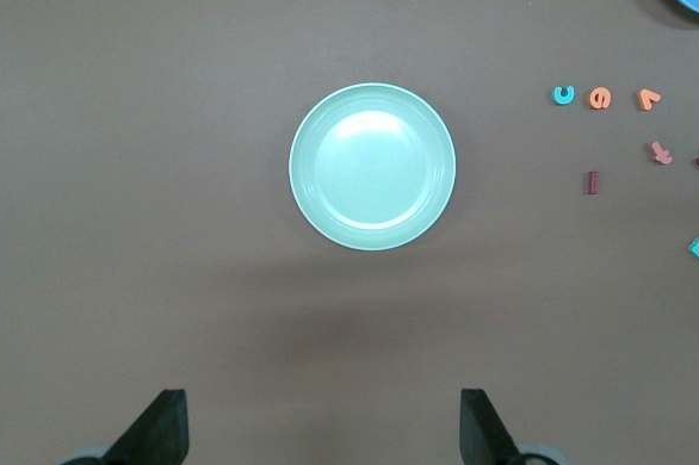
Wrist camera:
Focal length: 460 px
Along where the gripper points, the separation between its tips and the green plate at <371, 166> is 41 cm.
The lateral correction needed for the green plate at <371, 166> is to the right.
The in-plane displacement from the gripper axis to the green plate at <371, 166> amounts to 3 cm right and 10 cm up.
